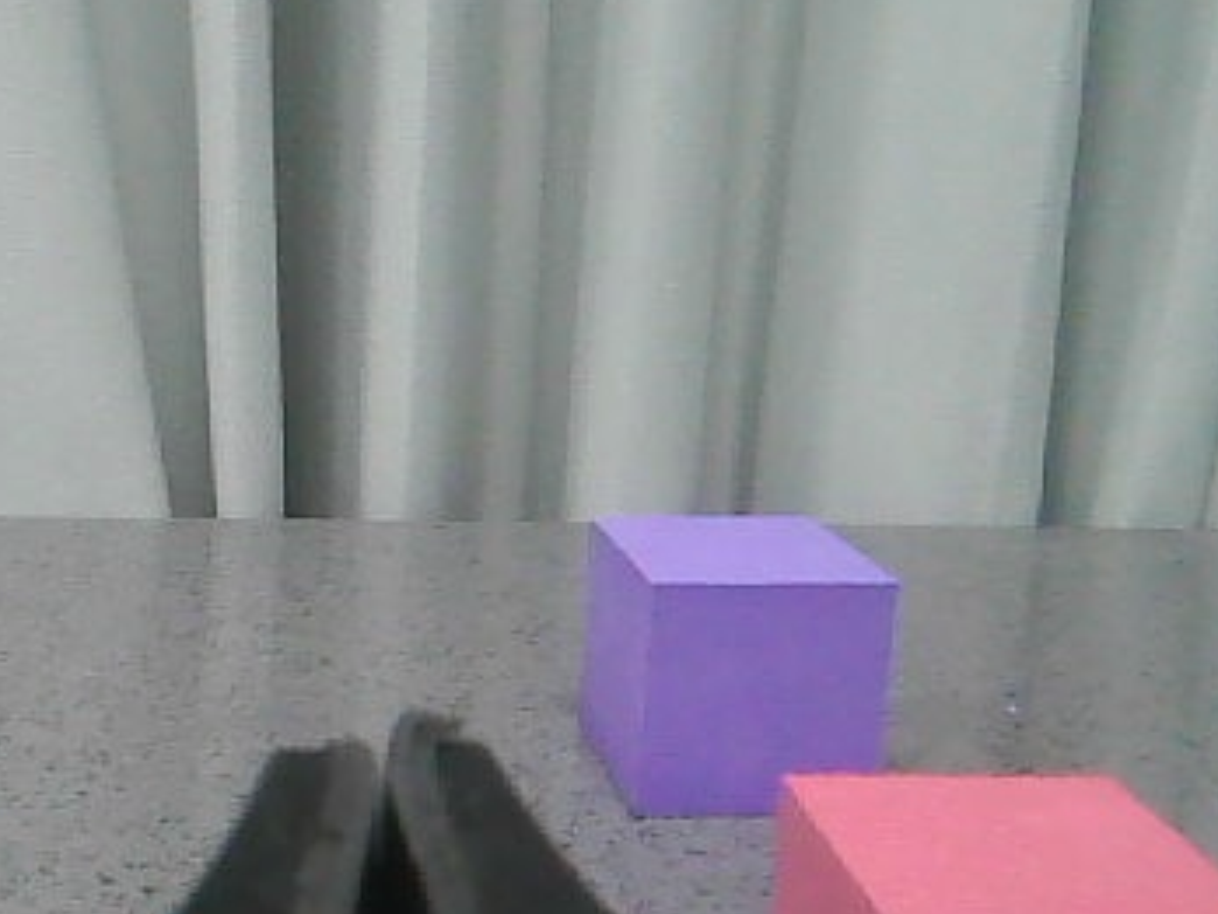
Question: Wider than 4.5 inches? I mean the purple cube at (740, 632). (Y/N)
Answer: N

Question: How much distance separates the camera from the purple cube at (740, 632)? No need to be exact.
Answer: Approximately 41 centimetres.

